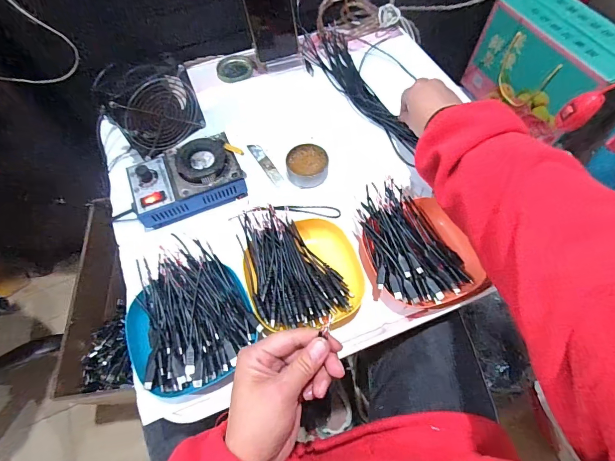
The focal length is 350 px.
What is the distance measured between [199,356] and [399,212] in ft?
0.964

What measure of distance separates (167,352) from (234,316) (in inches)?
3.18

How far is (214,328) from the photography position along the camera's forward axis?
1.300 feet

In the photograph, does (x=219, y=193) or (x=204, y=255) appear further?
(x=219, y=193)

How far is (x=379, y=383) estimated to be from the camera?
0.484 meters

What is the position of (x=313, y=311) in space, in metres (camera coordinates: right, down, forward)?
(0.006, 0.091, 0.386)

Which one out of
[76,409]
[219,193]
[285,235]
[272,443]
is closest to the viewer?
[272,443]

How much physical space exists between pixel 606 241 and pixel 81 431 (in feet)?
3.403

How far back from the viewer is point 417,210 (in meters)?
0.463

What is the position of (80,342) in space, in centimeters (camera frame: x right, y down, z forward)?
(-45.2, 22.3, 69.2)

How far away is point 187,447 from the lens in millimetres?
279

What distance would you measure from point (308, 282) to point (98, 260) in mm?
554

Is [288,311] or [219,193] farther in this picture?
[219,193]

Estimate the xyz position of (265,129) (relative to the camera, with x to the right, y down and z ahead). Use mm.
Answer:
(-71, -171, 584)

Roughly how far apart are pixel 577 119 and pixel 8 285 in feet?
4.193

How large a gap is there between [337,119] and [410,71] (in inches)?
6.66

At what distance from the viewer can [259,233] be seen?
0.439 metres

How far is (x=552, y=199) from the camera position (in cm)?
29.7

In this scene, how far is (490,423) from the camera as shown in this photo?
42.0 centimetres

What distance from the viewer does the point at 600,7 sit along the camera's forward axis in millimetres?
810

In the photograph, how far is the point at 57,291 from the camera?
3.374ft

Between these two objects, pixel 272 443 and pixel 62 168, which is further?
pixel 62 168

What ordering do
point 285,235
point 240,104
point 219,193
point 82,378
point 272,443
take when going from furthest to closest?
point 82,378
point 240,104
point 219,193
point 285,235
point 272,443
